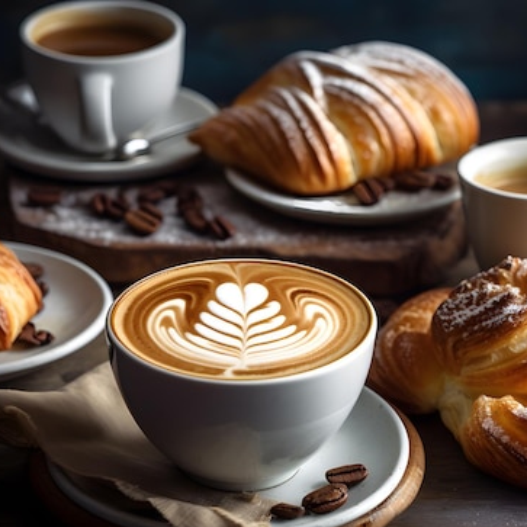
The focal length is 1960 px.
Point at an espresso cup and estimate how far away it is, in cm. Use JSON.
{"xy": [240, 363], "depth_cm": 73.8}
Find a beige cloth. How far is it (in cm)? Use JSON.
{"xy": [124, 462], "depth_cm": 77.8}
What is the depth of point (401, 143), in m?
1.023
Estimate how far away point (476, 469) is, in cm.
81.9
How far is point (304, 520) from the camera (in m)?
0.750
